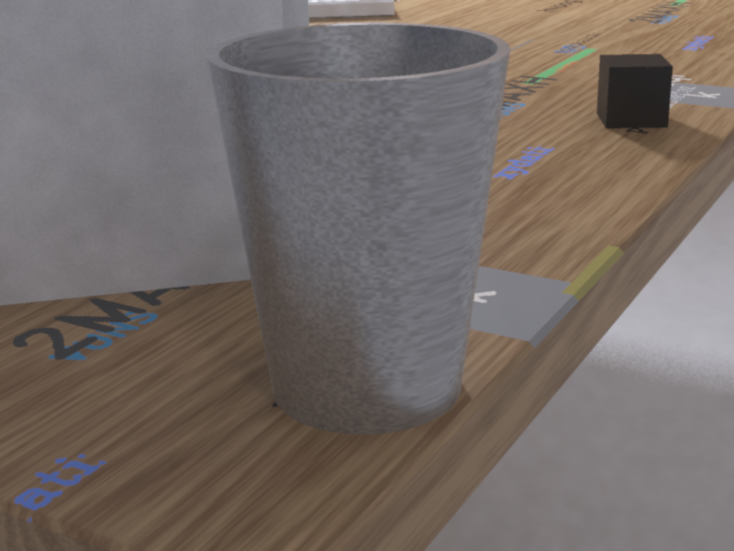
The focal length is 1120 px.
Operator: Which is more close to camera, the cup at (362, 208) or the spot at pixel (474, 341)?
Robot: cup at (362, 208)
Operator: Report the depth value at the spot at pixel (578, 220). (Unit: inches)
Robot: 17.5
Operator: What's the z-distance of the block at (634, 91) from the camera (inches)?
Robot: 22.3
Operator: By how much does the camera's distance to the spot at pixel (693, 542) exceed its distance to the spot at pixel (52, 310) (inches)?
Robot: 50.6
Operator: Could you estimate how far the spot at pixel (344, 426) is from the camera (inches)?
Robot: 11.6
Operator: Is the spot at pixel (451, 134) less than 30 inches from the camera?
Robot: Yes
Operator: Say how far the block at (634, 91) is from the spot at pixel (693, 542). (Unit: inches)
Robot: 49.2
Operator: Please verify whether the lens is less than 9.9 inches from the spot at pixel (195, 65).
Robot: No
